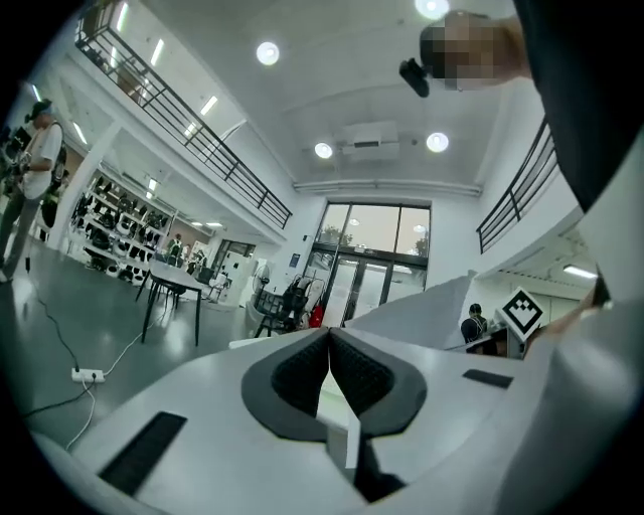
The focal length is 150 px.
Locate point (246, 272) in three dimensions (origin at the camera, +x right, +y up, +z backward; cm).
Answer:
(-264.9, -51.5, -467.3)

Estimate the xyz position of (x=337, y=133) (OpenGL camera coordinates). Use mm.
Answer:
(328, 3605, -3725)

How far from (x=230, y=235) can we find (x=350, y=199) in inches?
221.42

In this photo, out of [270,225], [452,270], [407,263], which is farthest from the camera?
[270,225]

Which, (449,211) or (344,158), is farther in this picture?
(344,158)

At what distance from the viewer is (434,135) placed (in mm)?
2402

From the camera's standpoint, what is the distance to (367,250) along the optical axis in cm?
418.1

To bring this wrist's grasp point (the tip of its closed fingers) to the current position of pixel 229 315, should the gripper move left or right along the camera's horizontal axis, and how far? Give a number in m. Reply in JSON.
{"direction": "left", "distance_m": 2.413}

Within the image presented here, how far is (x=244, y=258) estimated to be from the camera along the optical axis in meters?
5.063

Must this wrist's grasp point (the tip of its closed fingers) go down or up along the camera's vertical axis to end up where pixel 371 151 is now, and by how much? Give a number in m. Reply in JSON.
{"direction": "up", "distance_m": 2.952}

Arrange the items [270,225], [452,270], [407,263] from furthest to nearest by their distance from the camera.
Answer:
[270,225], [407,263], [452,270]

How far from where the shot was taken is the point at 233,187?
135.75 inches

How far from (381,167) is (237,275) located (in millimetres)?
6079

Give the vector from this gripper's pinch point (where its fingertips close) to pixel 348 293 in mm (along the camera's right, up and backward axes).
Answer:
(594, -937, -3901)

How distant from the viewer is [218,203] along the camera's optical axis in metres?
3.092

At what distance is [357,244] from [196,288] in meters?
3.925

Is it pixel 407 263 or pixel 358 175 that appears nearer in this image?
pixel 407 263

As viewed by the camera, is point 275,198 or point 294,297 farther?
point 275,198

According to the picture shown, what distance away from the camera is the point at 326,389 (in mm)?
503

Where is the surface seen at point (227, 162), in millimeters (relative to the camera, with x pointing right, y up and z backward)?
(-2499, 2398, -3110)

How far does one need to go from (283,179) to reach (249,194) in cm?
157.2

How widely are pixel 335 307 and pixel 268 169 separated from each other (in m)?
4.614

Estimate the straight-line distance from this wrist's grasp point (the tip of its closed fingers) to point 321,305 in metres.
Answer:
4.241

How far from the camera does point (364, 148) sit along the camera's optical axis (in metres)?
3.579

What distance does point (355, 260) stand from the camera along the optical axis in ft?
14.056

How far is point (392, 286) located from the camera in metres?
3.664

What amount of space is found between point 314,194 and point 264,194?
1.920 meters
